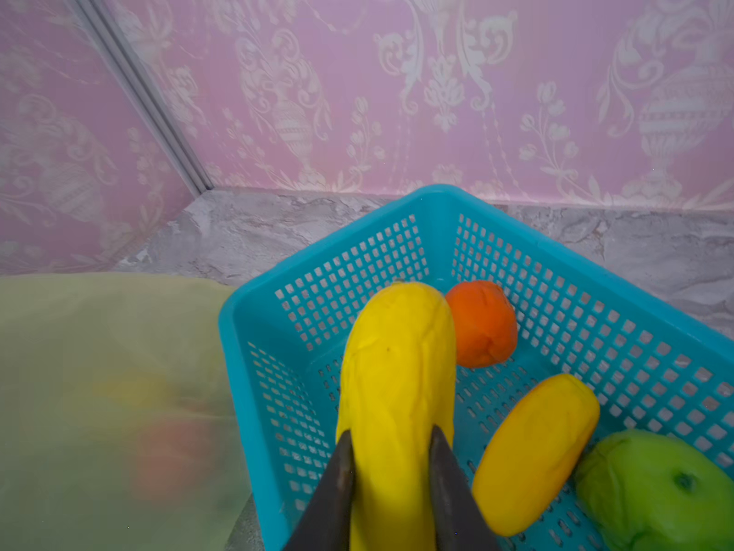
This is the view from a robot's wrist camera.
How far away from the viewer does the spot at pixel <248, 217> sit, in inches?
Approximately 23.8 in.
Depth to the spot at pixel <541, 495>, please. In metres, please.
Approximately 0.190 m.
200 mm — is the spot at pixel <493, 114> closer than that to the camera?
No.
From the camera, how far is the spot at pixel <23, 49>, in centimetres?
Approximately 51.5 cm.
